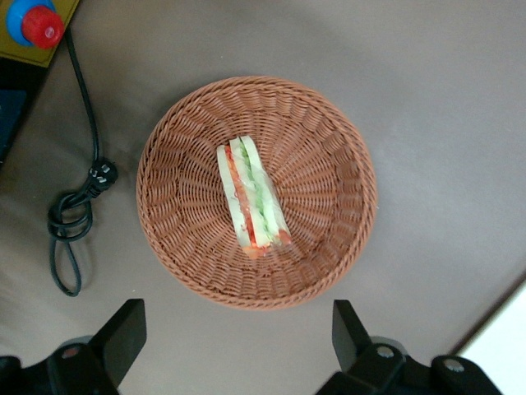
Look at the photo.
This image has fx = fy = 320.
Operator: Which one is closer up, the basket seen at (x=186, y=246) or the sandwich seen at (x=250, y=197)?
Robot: It's the sandwich.
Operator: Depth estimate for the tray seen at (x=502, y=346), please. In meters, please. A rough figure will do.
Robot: It's roughly 0.47 m from the lens.
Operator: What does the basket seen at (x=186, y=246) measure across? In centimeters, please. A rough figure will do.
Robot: About 29 cm.
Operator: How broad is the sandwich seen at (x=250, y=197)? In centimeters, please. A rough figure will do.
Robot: About 5 cm, judging by the image.
